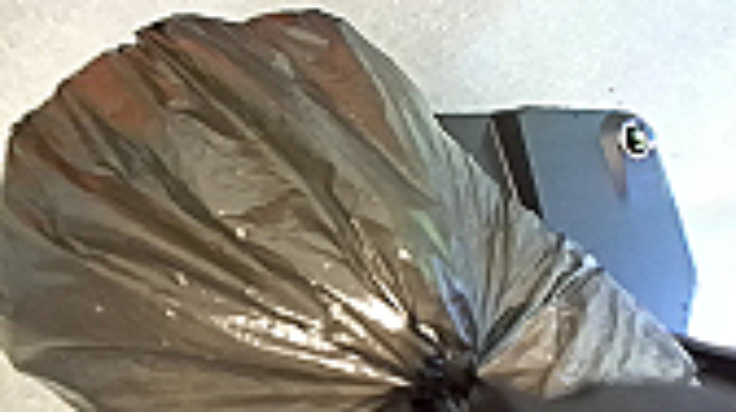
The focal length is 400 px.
From the viewpoint of this photo, point [584, 94] is 96.5 centimetres away.
Of point [374, 282] and point [527, 282], the lower depth value goes to point [374, 282].
In this image, the depth of point [19, 54] is roughly 64.6 centimetres.
By my estimate, point [633, 32] is 103.4 centimetres from the camera.
In camera coordinates, point [251, 24] has a depth of 19.1 centimetres.
